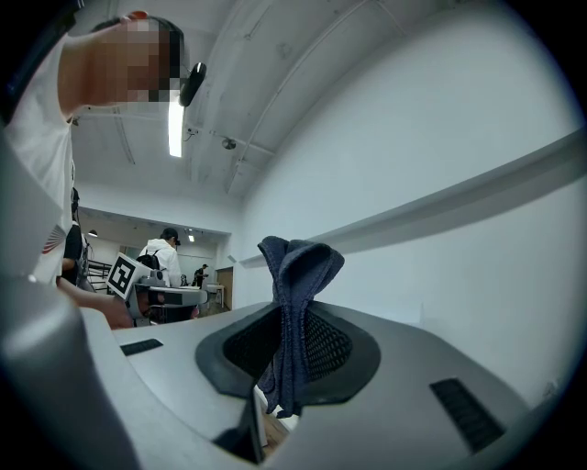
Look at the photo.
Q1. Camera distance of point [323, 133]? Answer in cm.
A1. Approximately 117.8 cm.

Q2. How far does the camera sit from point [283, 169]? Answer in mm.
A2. 1759 mm or so.

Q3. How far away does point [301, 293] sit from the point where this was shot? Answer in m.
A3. About 0.094 m.

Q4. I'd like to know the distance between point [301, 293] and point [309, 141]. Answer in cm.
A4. I get 164.2 cm.

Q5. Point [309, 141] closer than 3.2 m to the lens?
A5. yep

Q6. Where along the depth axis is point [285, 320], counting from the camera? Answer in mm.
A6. It's about 88 mm away.

